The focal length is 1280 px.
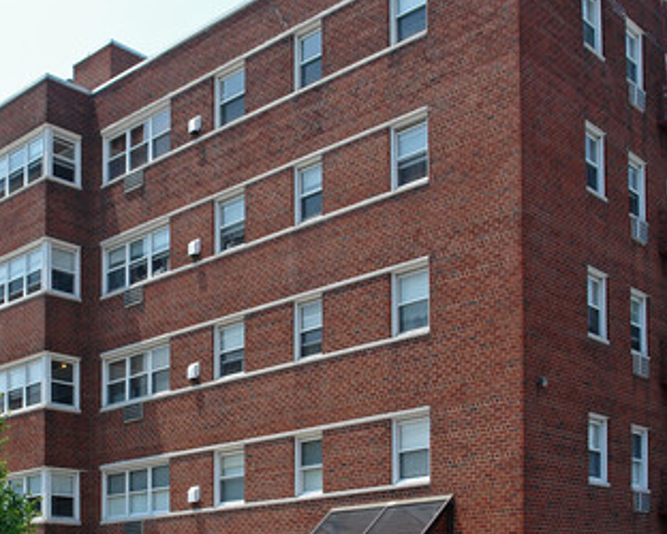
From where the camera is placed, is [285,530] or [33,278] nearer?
[285,530]

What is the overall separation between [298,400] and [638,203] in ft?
27.3

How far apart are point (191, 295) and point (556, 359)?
9.38m

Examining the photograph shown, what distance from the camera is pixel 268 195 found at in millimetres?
27902

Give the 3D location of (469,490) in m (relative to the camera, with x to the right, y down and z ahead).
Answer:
(2.40, 3.96, 22.78)

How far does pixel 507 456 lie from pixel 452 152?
19.1ft

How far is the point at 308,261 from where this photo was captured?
1049 inches

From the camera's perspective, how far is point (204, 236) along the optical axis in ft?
96.4

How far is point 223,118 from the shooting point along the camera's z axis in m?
29.7

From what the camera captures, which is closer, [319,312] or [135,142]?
[319,312]

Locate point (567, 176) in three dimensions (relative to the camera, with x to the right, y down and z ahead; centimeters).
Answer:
(441, -171, 2466)

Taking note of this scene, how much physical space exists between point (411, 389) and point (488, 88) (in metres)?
5.76

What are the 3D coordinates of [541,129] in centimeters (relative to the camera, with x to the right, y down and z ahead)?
(381, -253, 2394)

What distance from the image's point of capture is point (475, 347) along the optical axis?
2318 cm

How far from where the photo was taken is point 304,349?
26664 millimetres

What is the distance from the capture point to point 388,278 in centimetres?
2501

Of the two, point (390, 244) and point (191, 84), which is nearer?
point (390, 244)

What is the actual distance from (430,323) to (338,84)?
5.79 meters

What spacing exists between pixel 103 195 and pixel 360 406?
1082cm

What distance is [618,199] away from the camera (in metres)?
26.6

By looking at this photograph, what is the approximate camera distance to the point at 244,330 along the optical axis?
91.7 ft
